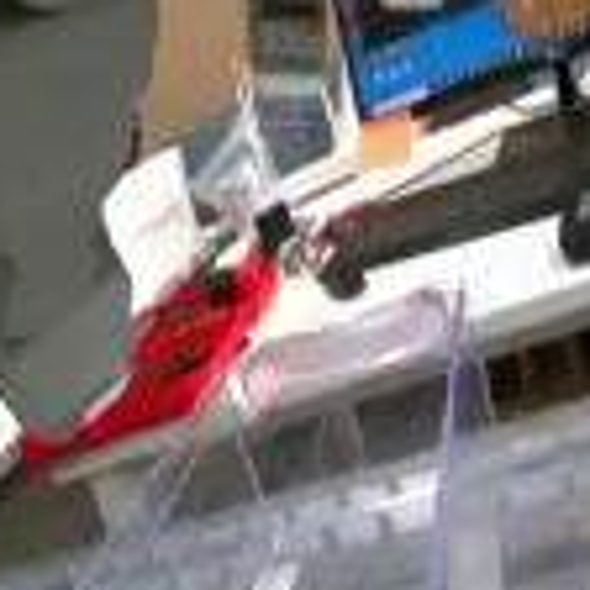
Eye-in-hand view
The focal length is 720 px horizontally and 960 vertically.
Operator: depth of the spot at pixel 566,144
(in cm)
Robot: 82.7
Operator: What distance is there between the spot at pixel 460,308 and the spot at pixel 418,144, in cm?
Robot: 101.5
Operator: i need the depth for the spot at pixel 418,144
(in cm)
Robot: 124.7
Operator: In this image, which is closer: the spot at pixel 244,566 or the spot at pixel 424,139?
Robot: spot at pixel 244,566
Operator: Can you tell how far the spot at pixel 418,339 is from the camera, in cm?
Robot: 27.7
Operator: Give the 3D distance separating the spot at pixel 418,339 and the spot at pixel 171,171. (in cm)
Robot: 108.1
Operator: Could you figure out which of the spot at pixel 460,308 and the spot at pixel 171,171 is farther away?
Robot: spot at pixel 171,171
